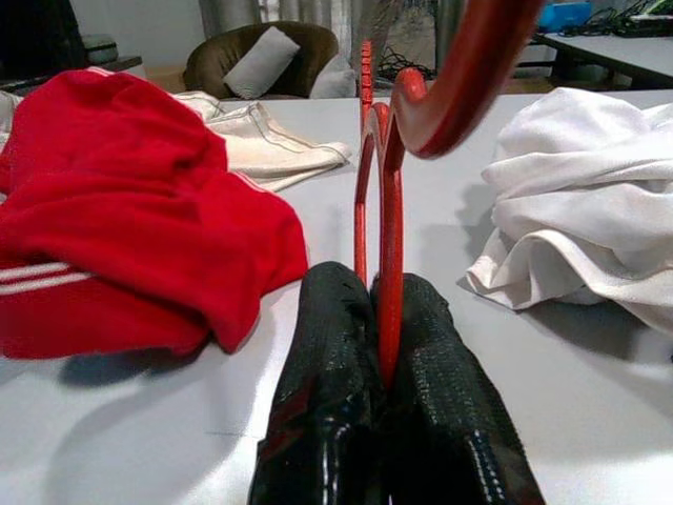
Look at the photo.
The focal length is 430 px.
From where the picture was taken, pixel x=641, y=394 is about 0.204 metres away.
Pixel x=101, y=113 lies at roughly 0.375 metres from the camera.
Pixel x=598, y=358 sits 0.224 metres from the camera.
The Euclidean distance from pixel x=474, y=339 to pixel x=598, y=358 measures 0.063 metres.
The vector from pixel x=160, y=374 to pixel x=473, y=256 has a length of 0.220 metres.
